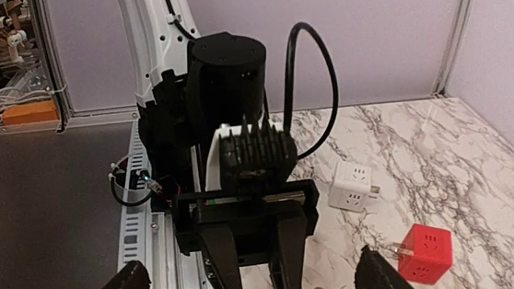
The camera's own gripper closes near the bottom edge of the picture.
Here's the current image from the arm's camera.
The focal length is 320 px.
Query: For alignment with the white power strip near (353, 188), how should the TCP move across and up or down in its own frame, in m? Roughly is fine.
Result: Right by 0.16 m, then down by 0.20 m.
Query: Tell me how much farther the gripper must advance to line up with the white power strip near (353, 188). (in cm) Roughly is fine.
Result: 29 cm.
